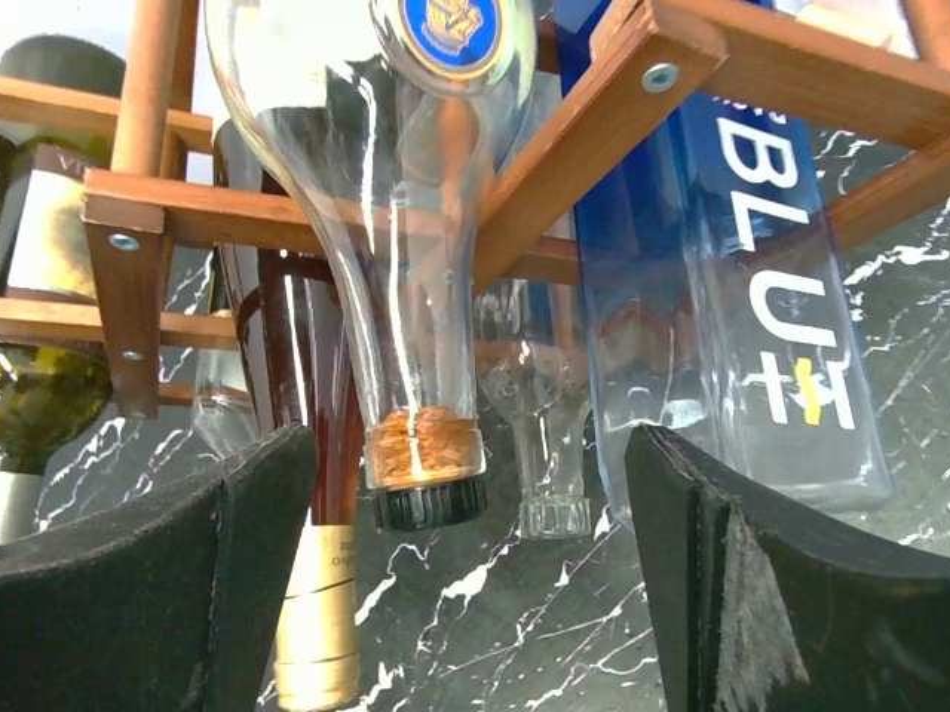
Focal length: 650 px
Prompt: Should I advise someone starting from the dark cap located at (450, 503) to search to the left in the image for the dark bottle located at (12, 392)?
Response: Yes

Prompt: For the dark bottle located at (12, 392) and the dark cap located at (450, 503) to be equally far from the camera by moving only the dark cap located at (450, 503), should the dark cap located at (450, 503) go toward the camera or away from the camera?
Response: Away from the camera

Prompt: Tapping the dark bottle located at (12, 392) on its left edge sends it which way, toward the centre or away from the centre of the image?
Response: Toward the centre

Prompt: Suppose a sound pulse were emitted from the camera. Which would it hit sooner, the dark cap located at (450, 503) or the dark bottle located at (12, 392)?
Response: The dark cap

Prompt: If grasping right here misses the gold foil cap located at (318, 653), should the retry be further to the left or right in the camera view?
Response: Left

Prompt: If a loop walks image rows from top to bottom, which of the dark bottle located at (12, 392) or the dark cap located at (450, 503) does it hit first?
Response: The dark bottle

